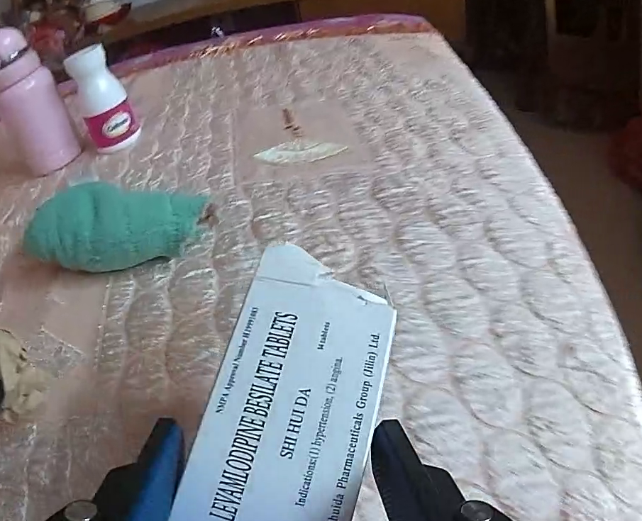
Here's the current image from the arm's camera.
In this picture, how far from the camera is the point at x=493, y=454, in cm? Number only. 15.9
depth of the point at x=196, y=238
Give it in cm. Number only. 27.3
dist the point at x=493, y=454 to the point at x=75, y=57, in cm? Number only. 43.5
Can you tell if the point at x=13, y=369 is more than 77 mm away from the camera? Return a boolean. true
